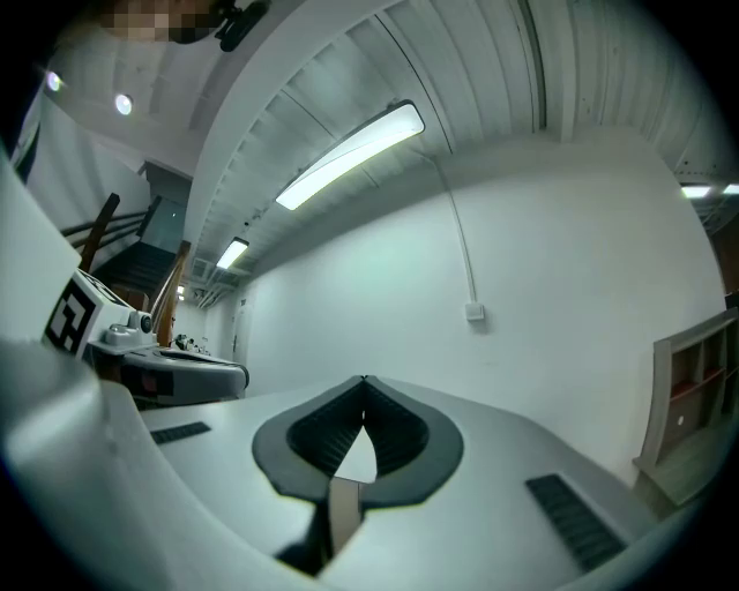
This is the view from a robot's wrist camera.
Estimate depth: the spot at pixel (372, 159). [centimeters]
122 cm

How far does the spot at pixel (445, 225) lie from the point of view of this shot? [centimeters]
101 cm

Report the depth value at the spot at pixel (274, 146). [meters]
1.04 m

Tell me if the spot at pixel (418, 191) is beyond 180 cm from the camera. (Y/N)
N

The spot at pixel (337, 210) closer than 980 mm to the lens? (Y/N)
N

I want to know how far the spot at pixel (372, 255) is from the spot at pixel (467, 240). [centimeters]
67 cm

